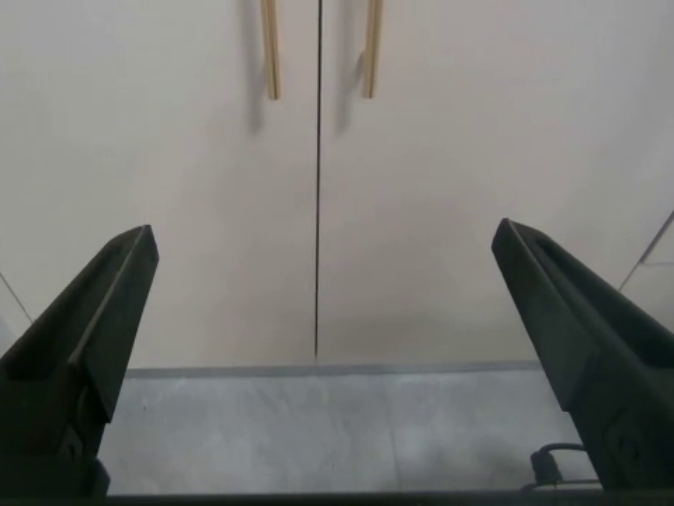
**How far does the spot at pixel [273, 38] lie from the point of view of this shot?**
35 centimeters

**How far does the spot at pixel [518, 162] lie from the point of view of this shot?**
46 centimeters

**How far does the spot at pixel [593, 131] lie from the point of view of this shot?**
45 centimeters

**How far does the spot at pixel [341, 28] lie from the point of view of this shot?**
36 centimeters

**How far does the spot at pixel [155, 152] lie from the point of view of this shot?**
42 centimeters

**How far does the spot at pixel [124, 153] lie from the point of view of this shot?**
42 centimeters

